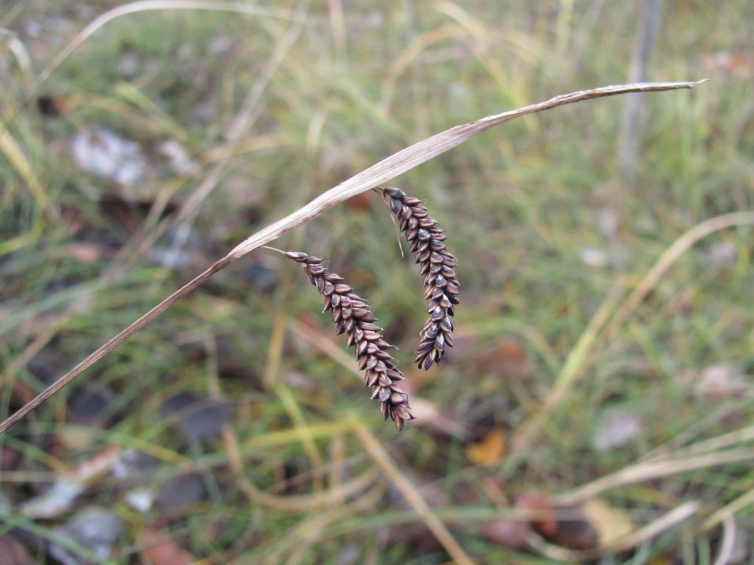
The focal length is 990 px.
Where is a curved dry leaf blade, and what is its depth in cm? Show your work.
Pixel: (430, 151)
Edges: (227, 257), (698, 83)
Span in the image = sqrt((698 - 227)^2 + (257 - 83)^2) = 502 px
Physical span ≈ 6.9 cm
Depth = focal length * physical span / span in the image = 990 * 6.9 / 502 = 13.6 cm
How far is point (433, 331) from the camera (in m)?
0.13
